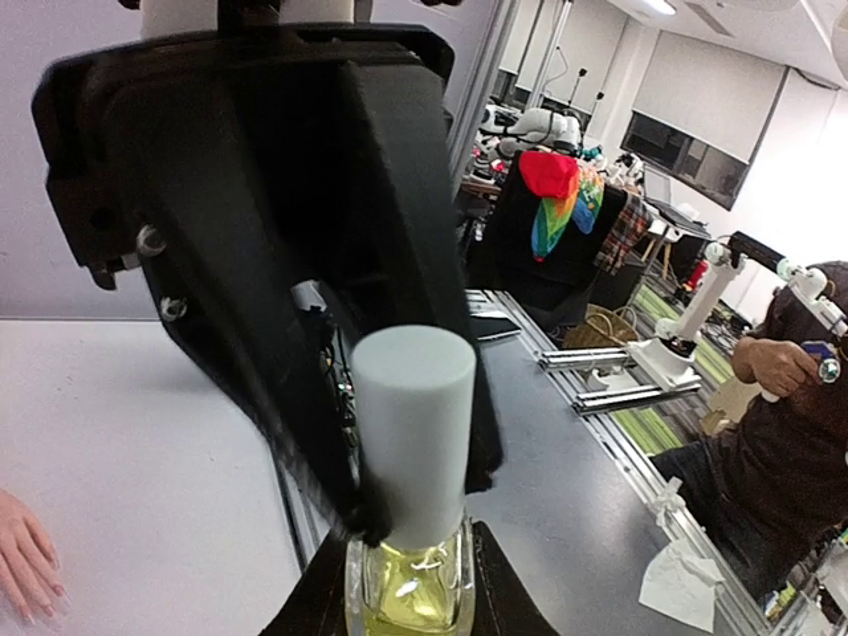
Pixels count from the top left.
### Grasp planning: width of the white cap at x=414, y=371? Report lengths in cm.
approximately 1.5 cm

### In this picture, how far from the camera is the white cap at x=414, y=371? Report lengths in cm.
approximately 5.6 cm

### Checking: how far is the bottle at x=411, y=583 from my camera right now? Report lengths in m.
approximately 0.066 m

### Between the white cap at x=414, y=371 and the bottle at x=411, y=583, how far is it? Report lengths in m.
approximately 0.039 m

